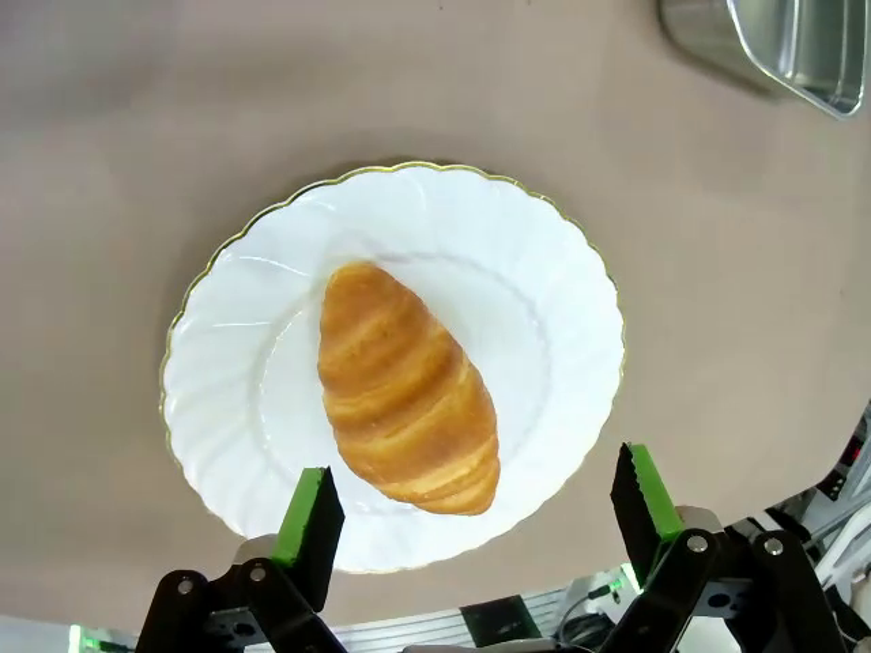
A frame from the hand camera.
| true width of the croissant at [404, 388] | 0.06 m |
